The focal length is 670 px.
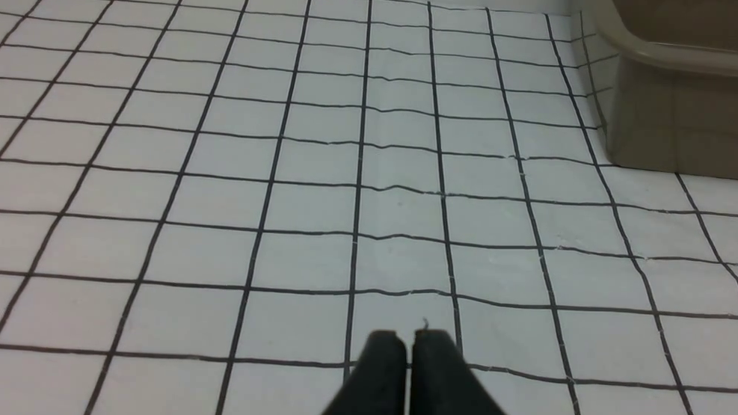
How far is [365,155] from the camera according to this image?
387 millimetres

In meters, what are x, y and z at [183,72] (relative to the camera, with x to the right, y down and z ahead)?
(-0.117, -0.085, 0.432)

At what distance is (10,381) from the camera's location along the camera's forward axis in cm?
26.5

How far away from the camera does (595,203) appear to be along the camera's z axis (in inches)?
14.69

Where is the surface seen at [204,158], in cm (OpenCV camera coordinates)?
(-9.0, -2.7, 37.3)

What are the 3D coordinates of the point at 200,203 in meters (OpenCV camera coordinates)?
(-0.086, -0.002, 0.346)

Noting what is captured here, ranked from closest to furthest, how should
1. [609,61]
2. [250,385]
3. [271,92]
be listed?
1. [250,385]
2. [609,61]
3. [271,92]

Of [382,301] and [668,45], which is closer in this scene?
[382,301]

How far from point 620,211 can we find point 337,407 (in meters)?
0.317

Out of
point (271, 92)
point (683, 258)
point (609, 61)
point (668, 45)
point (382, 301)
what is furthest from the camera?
point (668, 45)

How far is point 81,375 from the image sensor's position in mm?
270

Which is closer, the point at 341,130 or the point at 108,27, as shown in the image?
the point at 341,130

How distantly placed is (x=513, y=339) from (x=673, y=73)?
164 millimetres

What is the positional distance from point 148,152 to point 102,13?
0.158 meters

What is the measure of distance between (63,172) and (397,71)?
21.7cm

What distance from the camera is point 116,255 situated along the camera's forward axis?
1.040ft

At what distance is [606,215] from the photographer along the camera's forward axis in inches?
14.42

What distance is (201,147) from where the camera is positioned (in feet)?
1.247

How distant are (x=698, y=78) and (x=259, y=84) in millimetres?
255

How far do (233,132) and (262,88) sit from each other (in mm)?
49

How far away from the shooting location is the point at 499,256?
1.098 feet

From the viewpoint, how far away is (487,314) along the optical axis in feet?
1.003

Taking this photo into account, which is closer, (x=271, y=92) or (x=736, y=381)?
(x=736, y=381)
